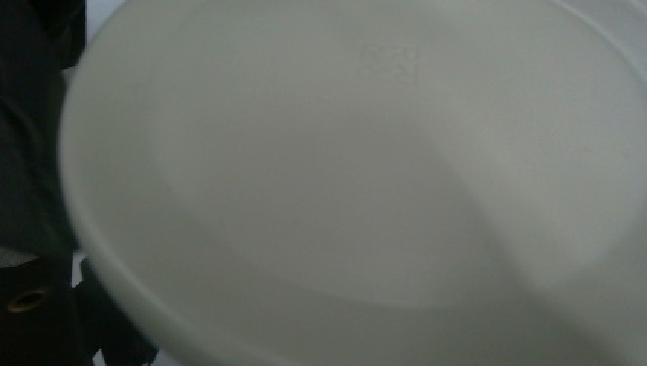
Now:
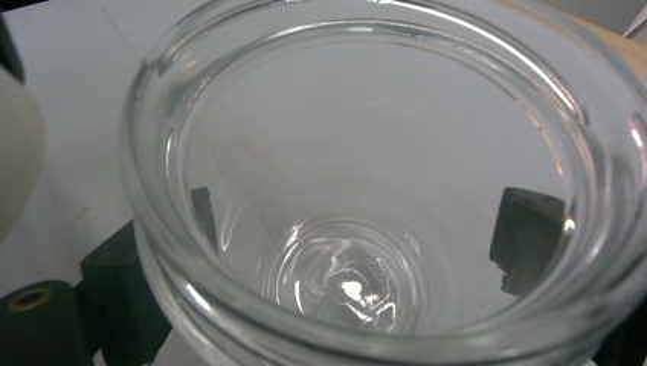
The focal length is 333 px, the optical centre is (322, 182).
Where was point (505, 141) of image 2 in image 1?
out of view
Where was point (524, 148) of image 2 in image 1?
out of view
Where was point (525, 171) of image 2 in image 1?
out of view
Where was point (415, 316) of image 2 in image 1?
out of view
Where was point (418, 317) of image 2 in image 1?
out of view
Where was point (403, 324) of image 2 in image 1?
out of view
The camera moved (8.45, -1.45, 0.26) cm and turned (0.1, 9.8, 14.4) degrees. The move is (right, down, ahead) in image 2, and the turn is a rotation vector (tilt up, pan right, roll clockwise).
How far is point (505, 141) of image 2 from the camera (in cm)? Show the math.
Same point in image 1: out of view, so can't triangulate
Estimated depth ≈ 22.9 cm
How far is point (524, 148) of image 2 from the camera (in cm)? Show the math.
Same point in image 1: out of view, so can't triangulate
Estimated depth ≈ 22.7 cm
